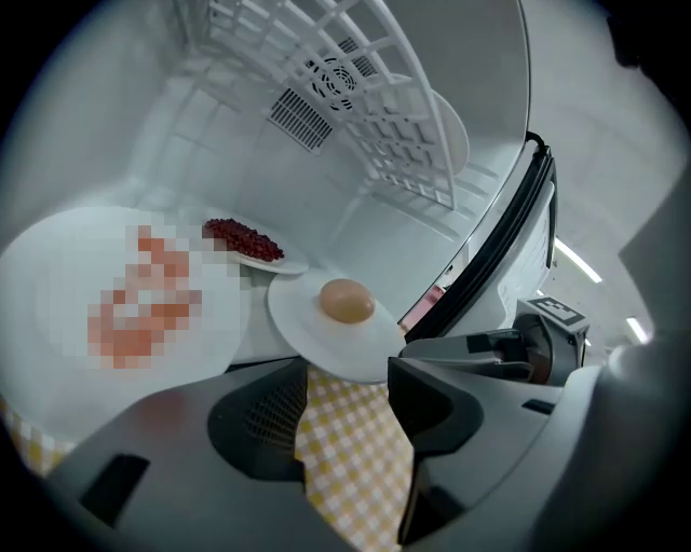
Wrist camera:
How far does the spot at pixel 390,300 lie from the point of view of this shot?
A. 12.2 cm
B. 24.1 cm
B. 24.1 cm
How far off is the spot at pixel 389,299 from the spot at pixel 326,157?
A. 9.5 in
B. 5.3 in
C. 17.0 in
A. 9.5 in
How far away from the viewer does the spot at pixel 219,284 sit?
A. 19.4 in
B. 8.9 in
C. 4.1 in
C. 4.1 in
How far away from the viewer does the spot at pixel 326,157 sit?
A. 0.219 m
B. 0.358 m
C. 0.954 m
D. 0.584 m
A. 0.219 m
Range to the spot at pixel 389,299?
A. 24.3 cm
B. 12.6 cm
A. 24.3 cm
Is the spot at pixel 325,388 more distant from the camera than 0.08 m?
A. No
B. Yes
B. Yes
